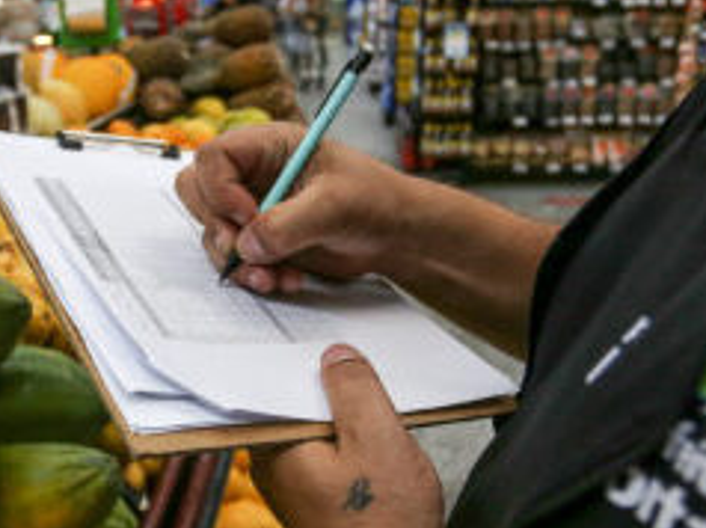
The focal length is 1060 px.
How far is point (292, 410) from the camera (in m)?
0.452
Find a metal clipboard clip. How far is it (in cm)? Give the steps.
Pixel: (114, 143)
Edge pixels: (57, 137), (179, 149)
Size in pixels = √((179 - 57)² + (149 - 137)²) = 123 px
Real size ≈ 8.6 cm
Distance = focal length × real size / size in pixels = 1060 × 8.6 / 123 = 74.1 cm
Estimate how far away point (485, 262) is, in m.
0.613
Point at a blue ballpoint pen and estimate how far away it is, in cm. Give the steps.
Pixel: (309, 143)
Edge pixels: (220, 280), (369, 48)
Size in pixels = √((369 - 220)² + (280 - 48)²) = 276 px
Real size ≈ 14.8 cm
Distance = focal length × real size / size in pixels = 1060 × 14.8 / 276 = 56.8 cm
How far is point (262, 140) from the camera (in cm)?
61.9
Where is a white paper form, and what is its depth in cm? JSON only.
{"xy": [197, 312], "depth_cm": 51.9}
